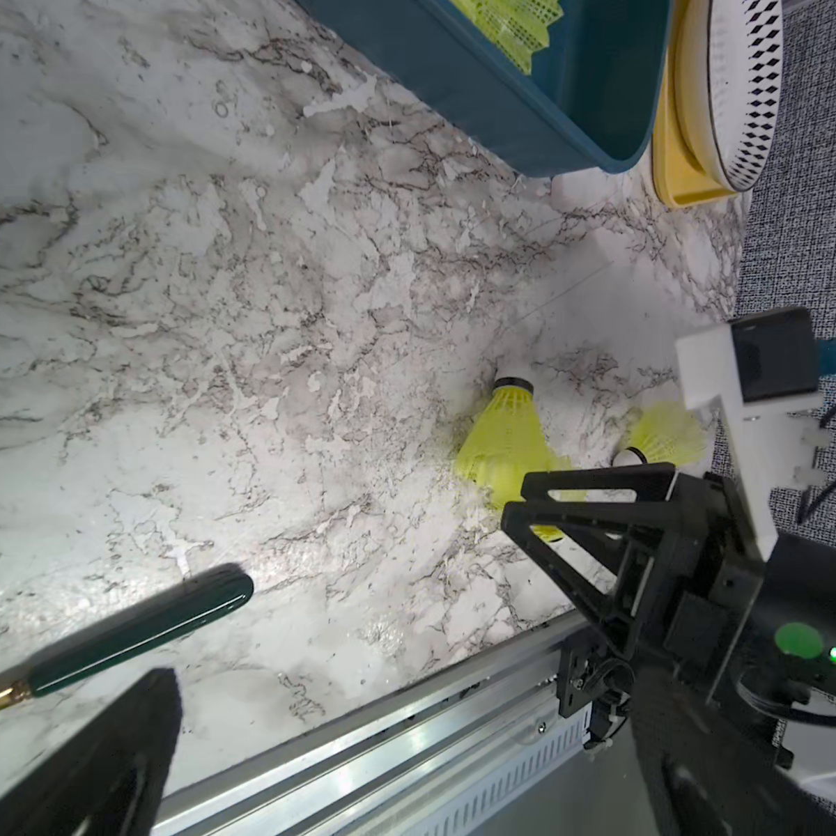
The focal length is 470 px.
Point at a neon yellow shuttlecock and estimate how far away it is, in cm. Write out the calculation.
Position in the image: (515, 433)
Edges: (459, 474), (539, 423)
Size in pixels = √((539 - 459)² + (474 - 423)²) = 95 px
Real size ≈ 5.7 cm
Distance from the camera = focal length × real size / size in pixels = 470 × 5.7 / 95 = 28.2 cm
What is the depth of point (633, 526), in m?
0.20
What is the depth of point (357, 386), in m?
0.25
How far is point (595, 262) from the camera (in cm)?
37.8
